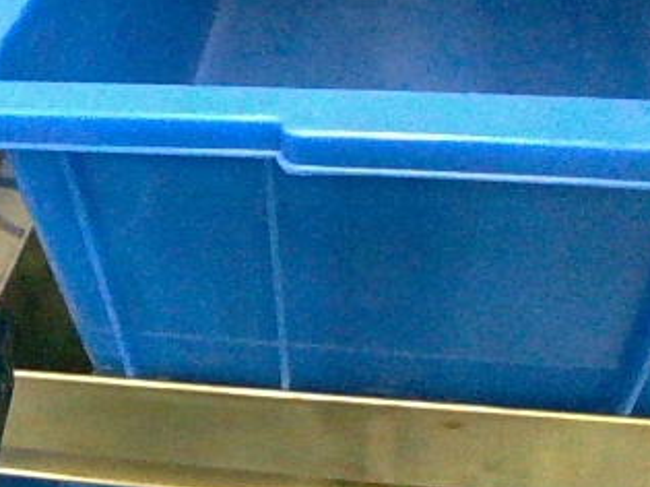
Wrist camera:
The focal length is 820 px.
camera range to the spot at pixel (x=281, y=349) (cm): 33.8
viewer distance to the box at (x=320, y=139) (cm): 22.9
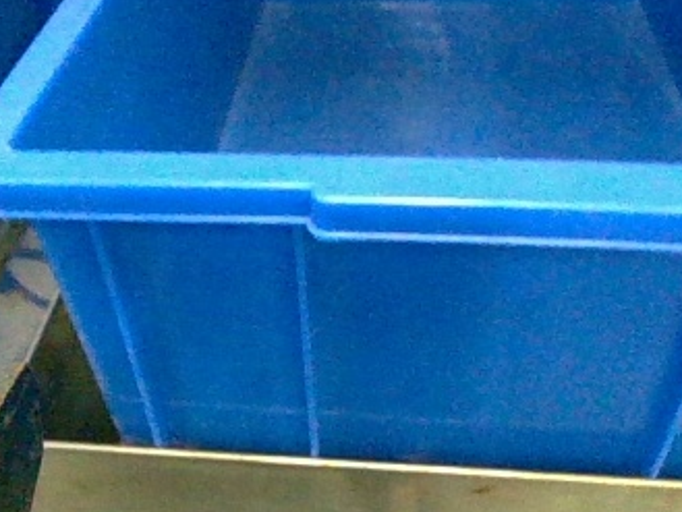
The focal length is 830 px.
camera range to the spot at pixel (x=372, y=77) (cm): 61.4
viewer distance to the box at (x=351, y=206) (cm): 23.3
